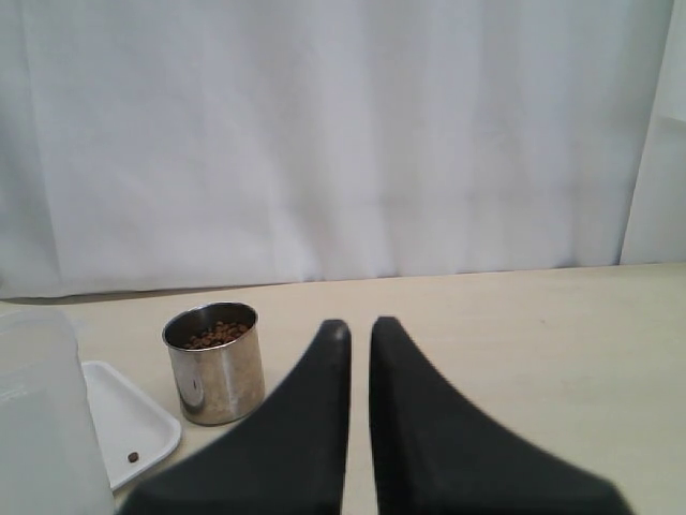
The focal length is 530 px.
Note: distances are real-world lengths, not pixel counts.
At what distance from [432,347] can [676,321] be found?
0.915 feet

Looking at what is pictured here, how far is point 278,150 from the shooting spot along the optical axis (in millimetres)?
686

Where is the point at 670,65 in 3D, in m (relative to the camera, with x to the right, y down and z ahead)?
(0.395, -0.205, 0.640)

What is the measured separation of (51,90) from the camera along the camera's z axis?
65.8cm

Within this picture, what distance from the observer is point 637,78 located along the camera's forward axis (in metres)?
0.657

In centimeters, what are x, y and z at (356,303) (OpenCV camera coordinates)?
(1.9, 8.6, 68.4)

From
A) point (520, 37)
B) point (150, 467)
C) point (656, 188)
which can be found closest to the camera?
point (150, 467)

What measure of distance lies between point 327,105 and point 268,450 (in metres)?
0.629

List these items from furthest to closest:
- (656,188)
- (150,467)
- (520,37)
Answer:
(656,188) > (520,37) > (150,467)

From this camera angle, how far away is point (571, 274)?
731mm

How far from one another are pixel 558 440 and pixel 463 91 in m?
0.414

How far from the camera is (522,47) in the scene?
64.1 centimetres

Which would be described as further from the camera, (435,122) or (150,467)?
(435,122)

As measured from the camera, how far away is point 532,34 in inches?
25.02

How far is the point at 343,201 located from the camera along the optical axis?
0.713 m

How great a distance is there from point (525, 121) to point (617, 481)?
43.3 centimetres

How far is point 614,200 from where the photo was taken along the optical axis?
717 mm

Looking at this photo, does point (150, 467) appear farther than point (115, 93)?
No

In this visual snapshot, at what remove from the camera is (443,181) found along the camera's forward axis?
2.309 ft

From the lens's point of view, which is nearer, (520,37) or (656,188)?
(520,37)

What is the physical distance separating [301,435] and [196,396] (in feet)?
1.387

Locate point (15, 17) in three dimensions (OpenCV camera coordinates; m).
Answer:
(-0.383, -0.257, 0.625)

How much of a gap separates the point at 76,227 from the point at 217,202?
0.643 feet
